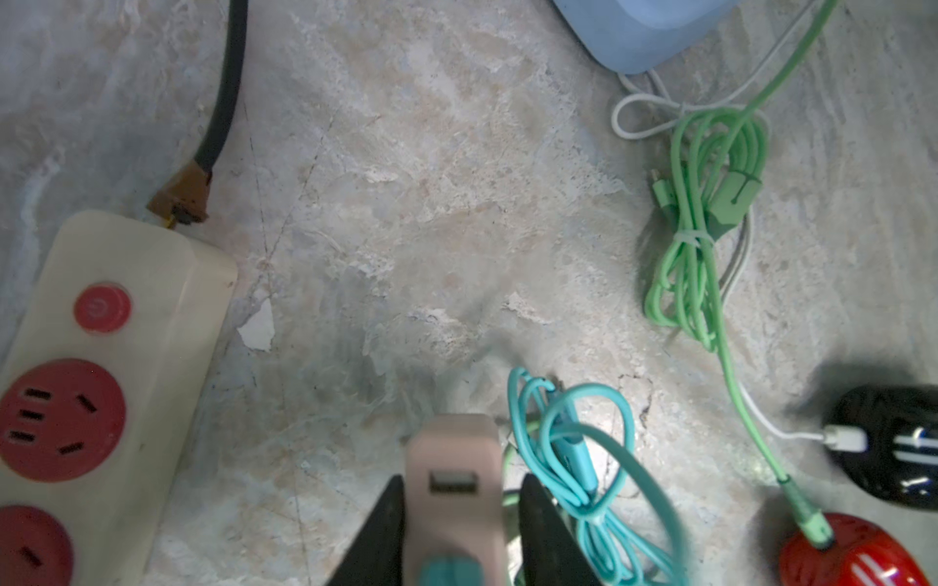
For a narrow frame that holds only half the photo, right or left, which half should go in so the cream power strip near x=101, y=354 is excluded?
Right.
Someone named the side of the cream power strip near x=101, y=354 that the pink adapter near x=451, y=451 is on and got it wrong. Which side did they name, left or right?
Left.
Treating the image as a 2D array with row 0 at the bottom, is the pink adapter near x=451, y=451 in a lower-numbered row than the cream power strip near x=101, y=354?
Yes.
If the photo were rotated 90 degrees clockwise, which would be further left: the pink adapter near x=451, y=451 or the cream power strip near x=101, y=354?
The pink adapter.
